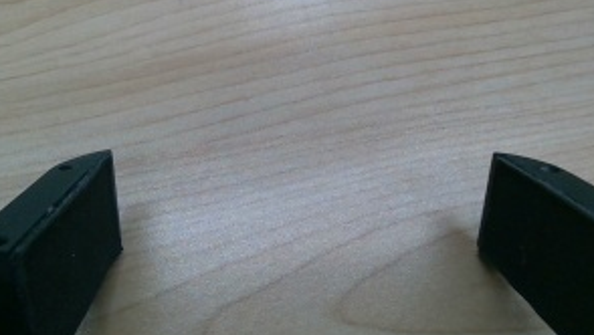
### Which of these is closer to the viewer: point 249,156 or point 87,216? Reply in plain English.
The closer one is point 87,216.

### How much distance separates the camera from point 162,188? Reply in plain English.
I'd say 0.106 meters.

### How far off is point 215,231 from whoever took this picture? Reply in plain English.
About 0.102 meters from the camera.

